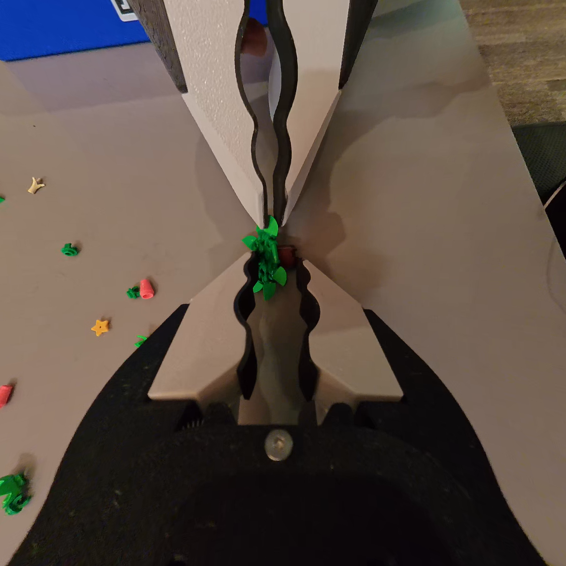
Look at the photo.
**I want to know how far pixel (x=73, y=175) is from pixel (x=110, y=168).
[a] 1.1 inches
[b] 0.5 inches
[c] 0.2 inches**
[a]

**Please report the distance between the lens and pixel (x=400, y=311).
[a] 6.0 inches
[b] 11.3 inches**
[a]

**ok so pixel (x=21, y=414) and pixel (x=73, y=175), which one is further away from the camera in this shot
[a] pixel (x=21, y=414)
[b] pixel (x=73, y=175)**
[b]

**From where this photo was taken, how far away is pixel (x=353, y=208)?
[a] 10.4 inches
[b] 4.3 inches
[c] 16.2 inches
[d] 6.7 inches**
[d]

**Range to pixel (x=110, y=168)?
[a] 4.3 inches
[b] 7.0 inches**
[b]

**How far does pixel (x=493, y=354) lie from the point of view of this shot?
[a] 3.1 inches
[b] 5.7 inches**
[b]

